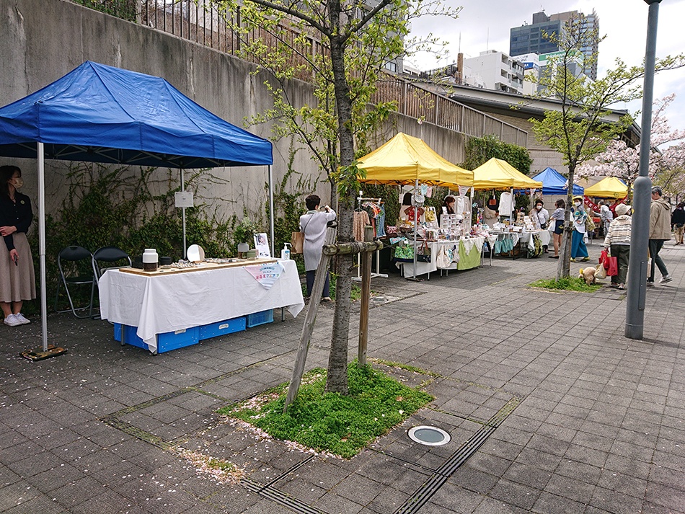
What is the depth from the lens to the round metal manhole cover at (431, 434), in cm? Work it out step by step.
Edges: (407, 432), (451, 438)
Real size across the line of sight ≈ 32.3 cm
Size in the image = sqrt((451 - 407)^2 + (438 - 432)^2) = 44 px
Focal length ≈ 490 px
Distance from the camera = focal length * real size / size in the image = 490 * 32.3 / 44 = 359.7 cm
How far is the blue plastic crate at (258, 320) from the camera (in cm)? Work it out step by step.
Edges: (246, 322), (273, 315)
Real size across the line of sight ≈ 38.2 cm
Size in the image = sqrt((273 - 246)^2 + (322 - 315)^2) = 28 px
Distance from the camera = focal length * real size / size in the image = 490 * 38.2 / 28 = 668.5 cm
